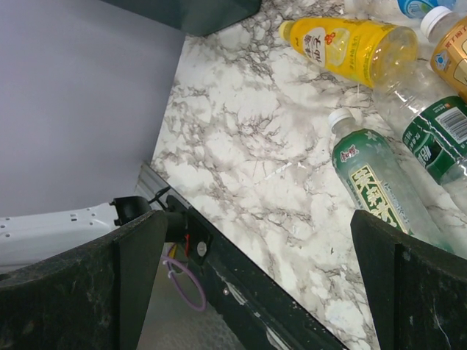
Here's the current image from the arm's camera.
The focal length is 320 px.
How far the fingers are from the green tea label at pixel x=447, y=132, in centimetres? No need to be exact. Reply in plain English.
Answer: That's about 21 cm.
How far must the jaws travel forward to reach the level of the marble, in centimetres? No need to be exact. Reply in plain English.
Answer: Close to 32 cm.
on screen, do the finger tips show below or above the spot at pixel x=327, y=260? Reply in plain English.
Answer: In the image, the finger tips are above the spot at pixel x=327, y=260.
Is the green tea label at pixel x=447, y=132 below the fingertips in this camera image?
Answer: No.
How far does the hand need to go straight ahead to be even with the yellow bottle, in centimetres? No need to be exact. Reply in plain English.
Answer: 24 cm.
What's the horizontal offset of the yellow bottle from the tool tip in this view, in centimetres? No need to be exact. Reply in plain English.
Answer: It comes to 10 cm right.
